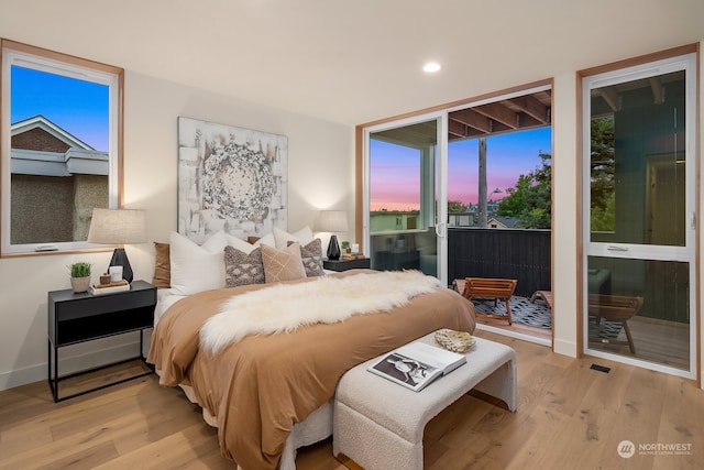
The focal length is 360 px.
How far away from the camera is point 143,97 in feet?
10.4

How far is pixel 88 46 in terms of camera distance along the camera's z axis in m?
2.68

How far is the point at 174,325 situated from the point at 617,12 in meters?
3.44

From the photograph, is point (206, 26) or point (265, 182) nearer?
point (206, 26)

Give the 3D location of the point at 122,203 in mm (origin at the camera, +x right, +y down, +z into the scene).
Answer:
(-1970, -274, 3051)

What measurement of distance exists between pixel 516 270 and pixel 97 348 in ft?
18.1

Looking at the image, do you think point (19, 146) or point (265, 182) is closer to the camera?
point (19, 146)

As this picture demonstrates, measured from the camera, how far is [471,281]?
4508 mm

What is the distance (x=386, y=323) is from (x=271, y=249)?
1.41 m

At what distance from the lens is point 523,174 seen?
5.94 metres

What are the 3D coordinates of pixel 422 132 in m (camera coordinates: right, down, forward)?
(0.90, -1.30, 4.52)

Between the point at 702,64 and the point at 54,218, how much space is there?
507cm

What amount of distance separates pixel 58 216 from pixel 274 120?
7.42 ft

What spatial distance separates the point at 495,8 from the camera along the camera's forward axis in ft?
7.16

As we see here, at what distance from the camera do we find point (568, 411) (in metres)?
2.30

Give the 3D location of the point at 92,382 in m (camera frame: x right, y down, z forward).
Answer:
(-1.98, 1.13, 2.71)

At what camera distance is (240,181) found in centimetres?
379

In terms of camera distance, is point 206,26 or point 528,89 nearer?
point 206,26

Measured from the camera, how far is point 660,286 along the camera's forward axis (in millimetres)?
2910

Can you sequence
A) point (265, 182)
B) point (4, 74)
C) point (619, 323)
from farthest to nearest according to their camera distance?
1. point (265, 182)
2. point (619, 323)
3. point (4, 74)

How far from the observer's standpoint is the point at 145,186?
10.5ft

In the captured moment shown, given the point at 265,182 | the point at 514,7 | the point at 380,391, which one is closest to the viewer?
the point at 380,391

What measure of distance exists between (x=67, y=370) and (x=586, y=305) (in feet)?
14.6
